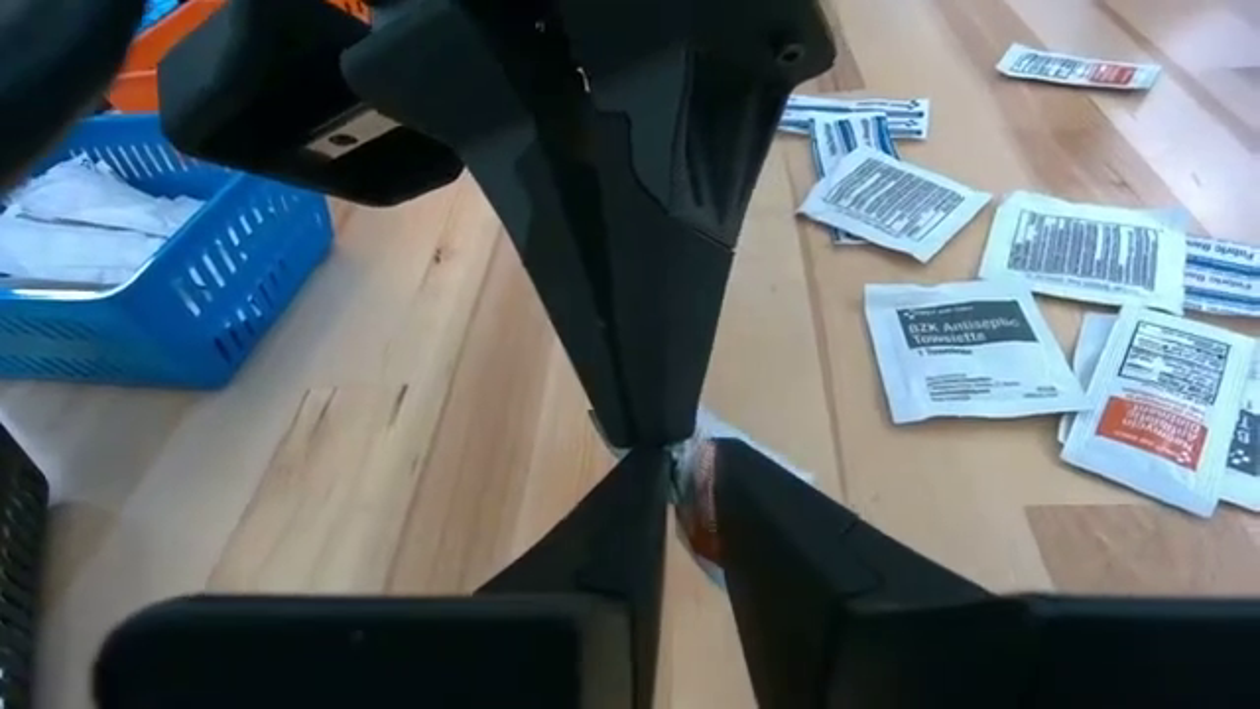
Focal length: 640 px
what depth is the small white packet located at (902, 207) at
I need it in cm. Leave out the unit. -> 24.6
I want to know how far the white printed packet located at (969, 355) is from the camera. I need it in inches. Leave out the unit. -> 7.6
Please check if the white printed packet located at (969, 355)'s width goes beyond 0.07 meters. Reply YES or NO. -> NO
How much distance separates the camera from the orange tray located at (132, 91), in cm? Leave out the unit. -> 31.5
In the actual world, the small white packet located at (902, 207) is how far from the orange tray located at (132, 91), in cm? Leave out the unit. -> 36.9
